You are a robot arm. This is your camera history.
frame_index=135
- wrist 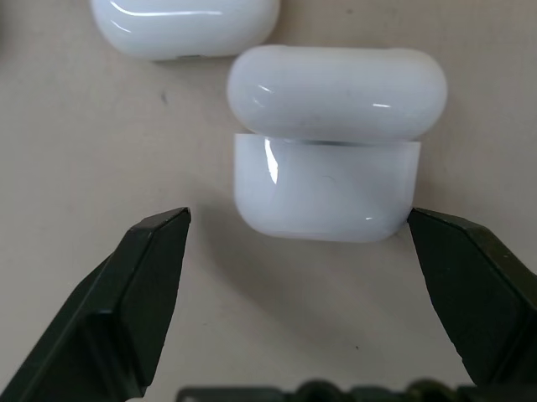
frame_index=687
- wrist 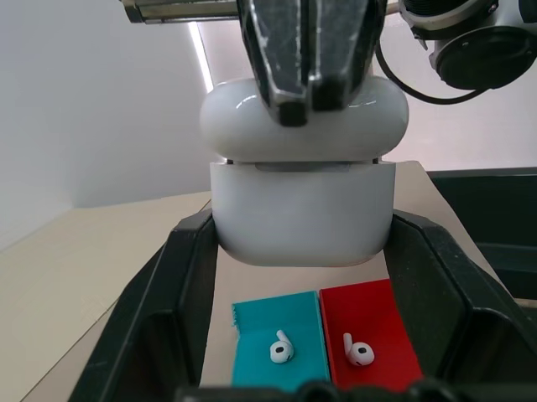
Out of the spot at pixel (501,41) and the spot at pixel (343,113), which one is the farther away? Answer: the spot at pixel (501,41)
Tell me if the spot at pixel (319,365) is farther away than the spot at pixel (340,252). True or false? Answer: true
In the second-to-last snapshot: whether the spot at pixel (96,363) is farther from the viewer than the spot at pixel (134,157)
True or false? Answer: false
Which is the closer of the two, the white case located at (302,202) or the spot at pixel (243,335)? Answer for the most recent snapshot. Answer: the white case located at (302,202)
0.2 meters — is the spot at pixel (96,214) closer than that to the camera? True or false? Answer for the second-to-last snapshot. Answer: true
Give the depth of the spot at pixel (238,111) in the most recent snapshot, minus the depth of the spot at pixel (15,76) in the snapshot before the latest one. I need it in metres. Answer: -0.031 meters
